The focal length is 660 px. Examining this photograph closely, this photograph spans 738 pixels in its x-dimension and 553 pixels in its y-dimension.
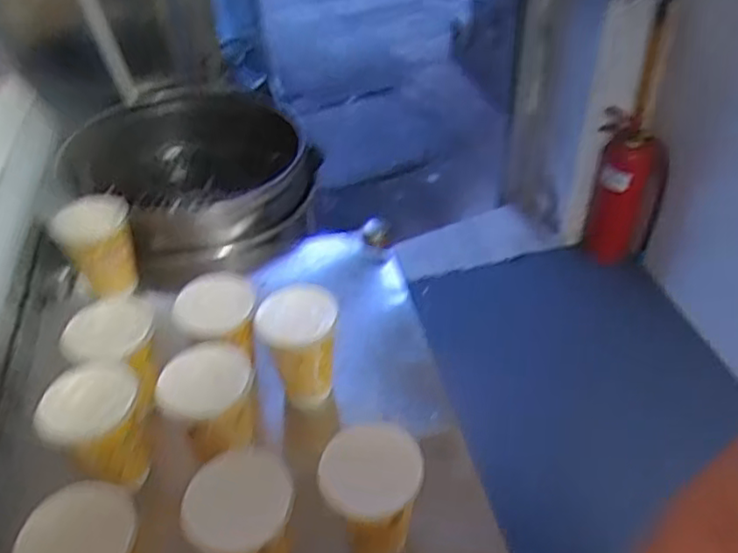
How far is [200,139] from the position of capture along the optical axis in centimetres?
105.0

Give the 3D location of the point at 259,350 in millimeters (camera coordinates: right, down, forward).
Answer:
(-104, 71, 635)

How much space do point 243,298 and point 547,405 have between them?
186.5 centimetres

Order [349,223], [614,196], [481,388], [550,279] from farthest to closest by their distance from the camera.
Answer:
[349,223], [481,388], [550,279], [614,196]

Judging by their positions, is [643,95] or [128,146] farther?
[643,95]

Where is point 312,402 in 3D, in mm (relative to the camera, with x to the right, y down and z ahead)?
(-57, 128, 672)

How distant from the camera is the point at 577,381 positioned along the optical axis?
2265 millimetres

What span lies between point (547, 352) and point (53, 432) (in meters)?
1.864

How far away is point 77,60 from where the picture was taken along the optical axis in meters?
0.959

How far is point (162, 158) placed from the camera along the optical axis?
1072mm

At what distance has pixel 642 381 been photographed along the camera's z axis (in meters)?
2.240

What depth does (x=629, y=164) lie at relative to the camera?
1713mm

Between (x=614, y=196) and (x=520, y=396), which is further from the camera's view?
(x=520, y=396)

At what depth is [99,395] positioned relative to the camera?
0.569 metres

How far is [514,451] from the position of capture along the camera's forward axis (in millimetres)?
2417

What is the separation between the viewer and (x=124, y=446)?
57.3 centimetres

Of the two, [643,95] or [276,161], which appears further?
[643,95]

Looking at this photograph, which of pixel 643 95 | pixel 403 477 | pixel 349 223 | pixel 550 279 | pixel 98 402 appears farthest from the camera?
pixel 349 223

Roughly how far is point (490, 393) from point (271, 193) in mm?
1617

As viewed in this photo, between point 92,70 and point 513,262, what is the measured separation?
1333 millimetres

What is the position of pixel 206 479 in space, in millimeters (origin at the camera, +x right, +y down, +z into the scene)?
(-119, 150, 491)

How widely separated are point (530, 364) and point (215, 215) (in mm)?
1590

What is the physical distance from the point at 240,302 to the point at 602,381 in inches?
74.24
